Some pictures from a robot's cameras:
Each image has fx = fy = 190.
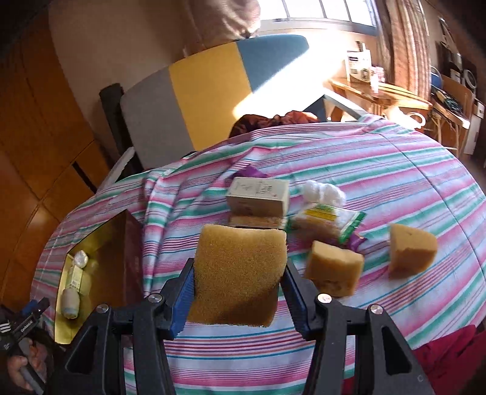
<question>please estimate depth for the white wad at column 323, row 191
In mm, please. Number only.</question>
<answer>282</answer>
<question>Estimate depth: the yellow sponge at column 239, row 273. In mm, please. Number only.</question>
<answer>98</answer>
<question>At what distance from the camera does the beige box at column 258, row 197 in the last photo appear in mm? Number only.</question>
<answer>287</answer>
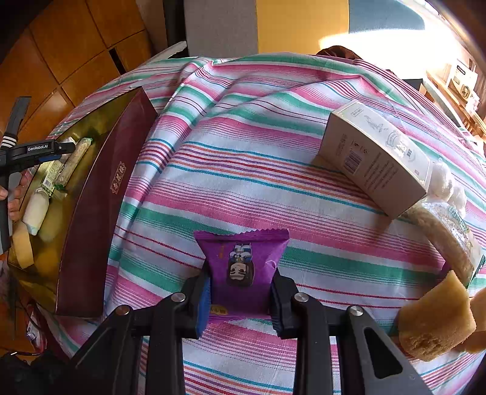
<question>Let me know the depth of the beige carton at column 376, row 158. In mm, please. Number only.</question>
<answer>108</answer>
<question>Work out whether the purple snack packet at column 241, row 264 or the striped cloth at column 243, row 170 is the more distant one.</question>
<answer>striped cloth</answer>
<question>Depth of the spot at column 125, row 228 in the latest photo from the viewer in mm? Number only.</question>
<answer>153</answer>
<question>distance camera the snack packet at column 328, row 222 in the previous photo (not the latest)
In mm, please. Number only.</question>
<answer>229</answer>
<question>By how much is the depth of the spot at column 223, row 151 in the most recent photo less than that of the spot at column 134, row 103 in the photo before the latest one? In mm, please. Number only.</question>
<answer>650</answer>
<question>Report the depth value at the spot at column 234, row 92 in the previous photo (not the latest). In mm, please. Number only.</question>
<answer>788</answer>
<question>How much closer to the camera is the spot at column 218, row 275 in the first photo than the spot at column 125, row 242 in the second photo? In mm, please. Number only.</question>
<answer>44</answer>
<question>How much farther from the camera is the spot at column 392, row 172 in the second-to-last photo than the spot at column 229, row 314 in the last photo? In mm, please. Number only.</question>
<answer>214</answer>
